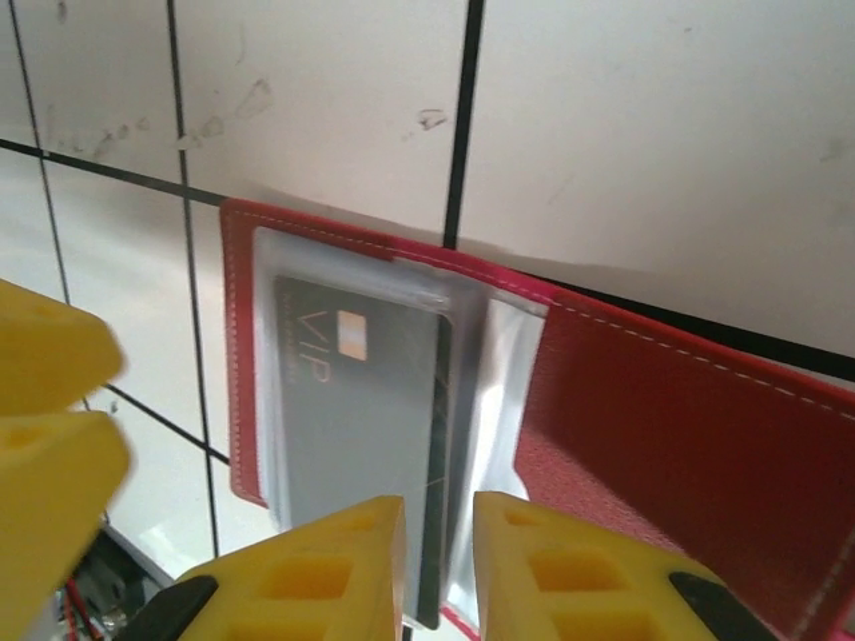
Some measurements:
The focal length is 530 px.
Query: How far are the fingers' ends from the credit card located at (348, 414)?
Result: Something like 2 in.
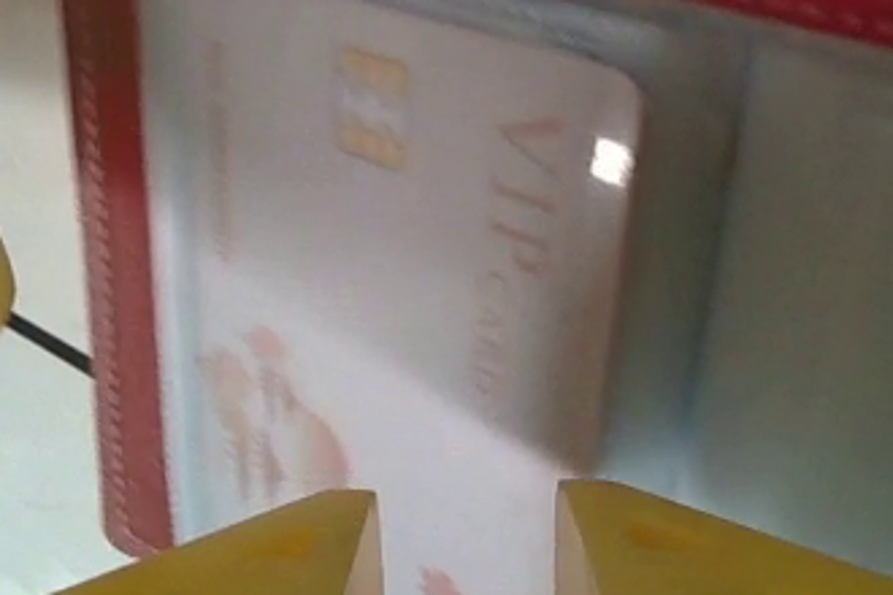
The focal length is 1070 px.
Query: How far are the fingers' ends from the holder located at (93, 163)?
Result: Something like 3 in.
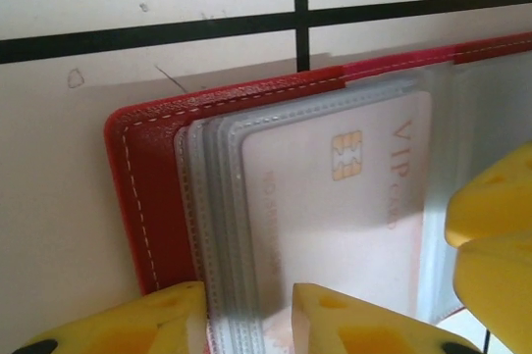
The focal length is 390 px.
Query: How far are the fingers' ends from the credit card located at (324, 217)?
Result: Something like 1 in.
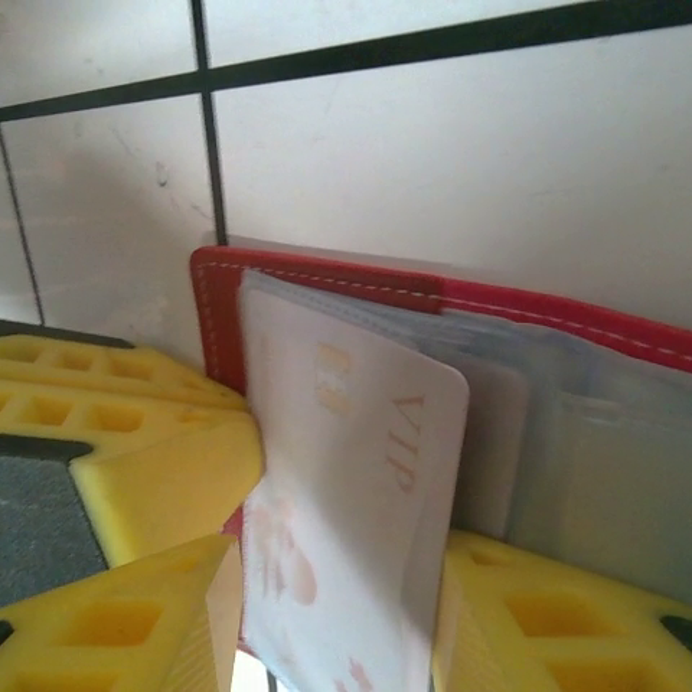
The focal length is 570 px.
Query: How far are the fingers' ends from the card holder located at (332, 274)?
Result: Something like 2 in.
